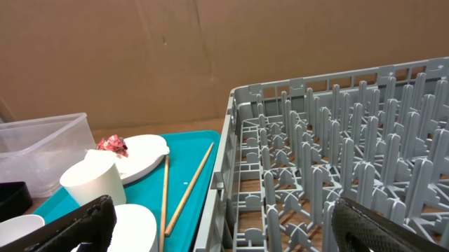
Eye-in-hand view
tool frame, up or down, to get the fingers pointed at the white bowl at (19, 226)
Down
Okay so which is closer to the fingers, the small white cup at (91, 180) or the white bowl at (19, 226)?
The small white cup
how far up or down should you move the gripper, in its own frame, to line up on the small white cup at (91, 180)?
Down: 5.1 inches
